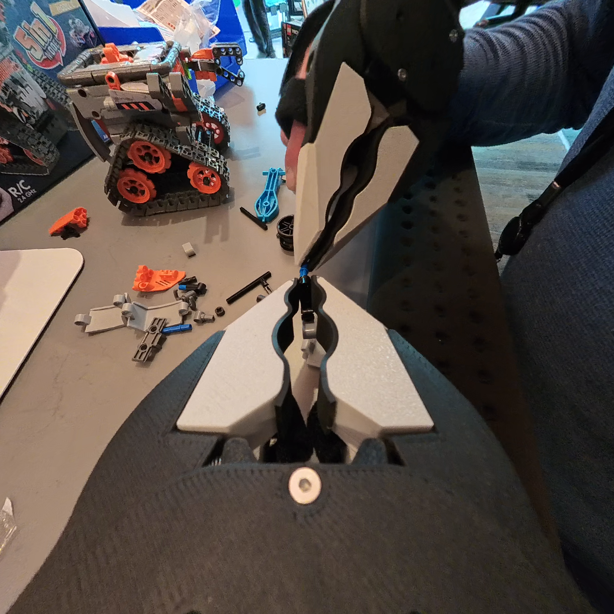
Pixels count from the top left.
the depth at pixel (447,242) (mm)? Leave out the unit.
221

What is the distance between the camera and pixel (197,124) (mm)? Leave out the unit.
324

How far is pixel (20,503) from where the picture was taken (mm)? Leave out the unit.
155

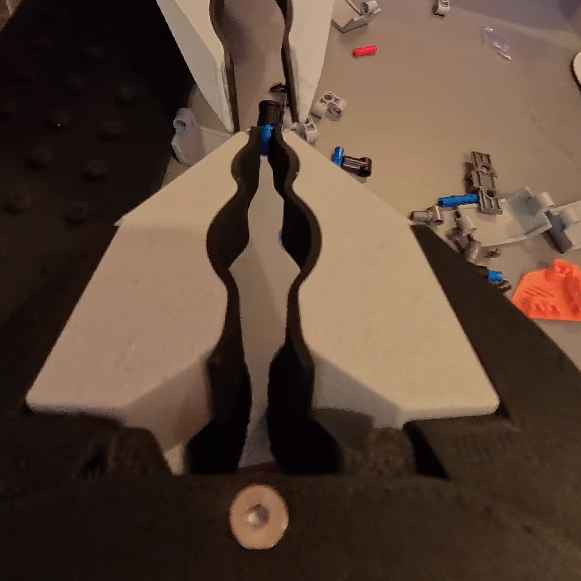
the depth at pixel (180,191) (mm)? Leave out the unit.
101

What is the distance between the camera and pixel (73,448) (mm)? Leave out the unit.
63

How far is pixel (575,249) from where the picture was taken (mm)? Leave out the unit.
261

